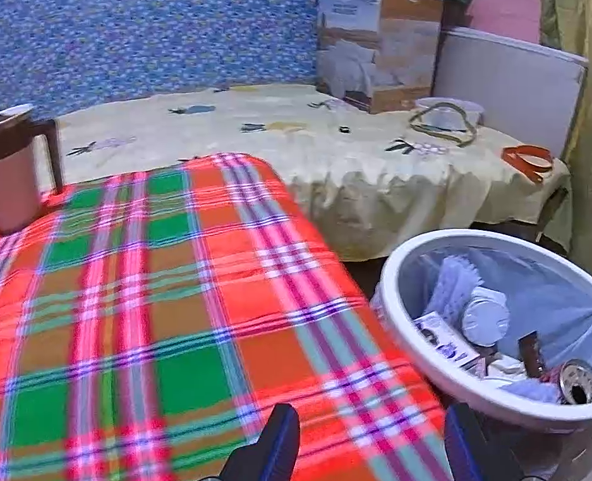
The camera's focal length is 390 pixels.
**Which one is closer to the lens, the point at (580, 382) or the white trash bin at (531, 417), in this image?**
the white trash bin

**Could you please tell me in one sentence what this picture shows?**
It shows a room with a brightly checked cloth in the foreground, an open bin of rubbish beside it, and a surface with a pale patterned cover behind.

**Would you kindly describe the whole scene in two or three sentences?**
A surface covered in a red, green and pink checked cloth fills the foreground, with a pitcher-like container at its left edge and a lined white bin holding discarded items on the right. Behind them, a pale yellow cover with a plant-like pattern is spread over another surface, which holds a large box, a white bowl-like container and some strap-like items. A blue patterned wall is at the back, and two dark gripper fingers show at the bottom.

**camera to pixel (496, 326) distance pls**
0.329 m

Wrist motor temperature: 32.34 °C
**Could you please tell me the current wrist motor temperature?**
The wrist motor temperature is 32.34 °C.

